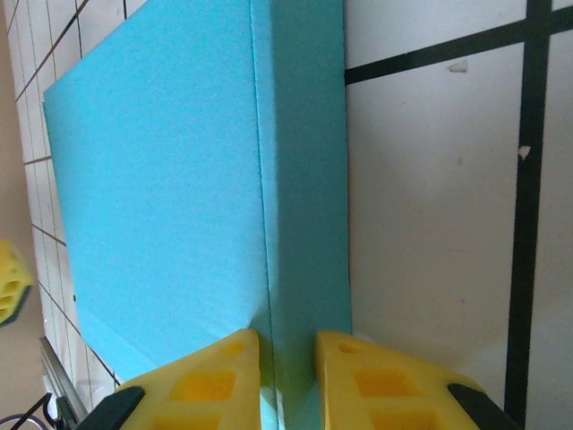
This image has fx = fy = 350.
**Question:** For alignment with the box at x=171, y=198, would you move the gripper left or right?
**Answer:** left

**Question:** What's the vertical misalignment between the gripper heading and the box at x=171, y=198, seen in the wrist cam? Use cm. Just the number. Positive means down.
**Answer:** -2.8

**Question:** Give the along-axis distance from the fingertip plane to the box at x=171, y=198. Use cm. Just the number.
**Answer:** 3.4

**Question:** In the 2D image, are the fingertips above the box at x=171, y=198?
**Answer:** no

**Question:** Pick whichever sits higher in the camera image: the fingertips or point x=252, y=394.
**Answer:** the fingertips

